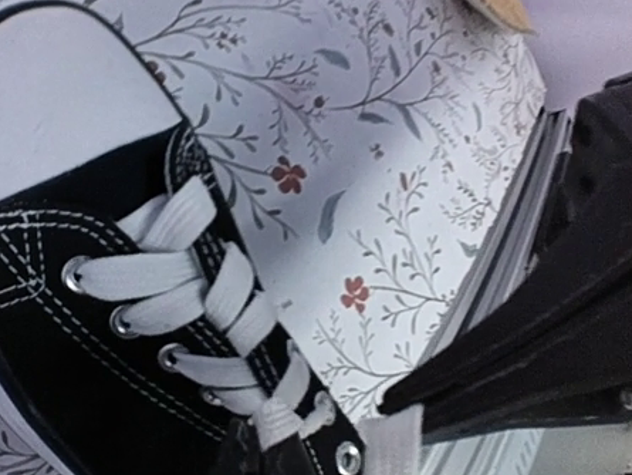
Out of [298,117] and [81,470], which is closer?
[81,470]

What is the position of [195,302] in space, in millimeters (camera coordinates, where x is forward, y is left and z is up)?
(117, 30, -16)

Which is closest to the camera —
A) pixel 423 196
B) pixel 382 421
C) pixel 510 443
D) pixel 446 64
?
pixel 382 421

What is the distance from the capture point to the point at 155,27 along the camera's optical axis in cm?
17.3

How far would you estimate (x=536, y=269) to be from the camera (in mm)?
99

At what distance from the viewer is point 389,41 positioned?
0.295 meters

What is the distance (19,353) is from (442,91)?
31.5cm

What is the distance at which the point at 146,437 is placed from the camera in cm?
11.8

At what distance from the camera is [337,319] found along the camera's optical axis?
21.4 cm

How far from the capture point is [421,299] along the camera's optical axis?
0.860ft

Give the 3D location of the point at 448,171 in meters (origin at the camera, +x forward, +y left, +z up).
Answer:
(0.312, -0.088, 0.042)

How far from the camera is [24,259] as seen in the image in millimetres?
97

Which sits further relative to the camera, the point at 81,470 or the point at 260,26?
the point at 260,26

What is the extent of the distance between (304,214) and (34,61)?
0.133 meters

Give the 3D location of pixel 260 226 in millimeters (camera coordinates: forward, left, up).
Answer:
(193, 22, 4)

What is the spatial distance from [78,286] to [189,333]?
0.030 m

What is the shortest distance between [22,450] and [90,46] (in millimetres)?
117

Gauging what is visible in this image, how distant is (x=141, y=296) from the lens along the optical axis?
11.2cm

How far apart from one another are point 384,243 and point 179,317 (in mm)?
149

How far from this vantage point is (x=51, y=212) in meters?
0.100

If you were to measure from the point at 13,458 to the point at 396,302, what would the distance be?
18.8 centimetres

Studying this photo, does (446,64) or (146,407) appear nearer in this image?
(146,407)

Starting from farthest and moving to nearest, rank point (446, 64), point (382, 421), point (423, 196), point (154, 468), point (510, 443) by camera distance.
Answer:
point (446, 64) > point (510, 443) > point (423, 196) > point (154, 468) > point (382, 421)
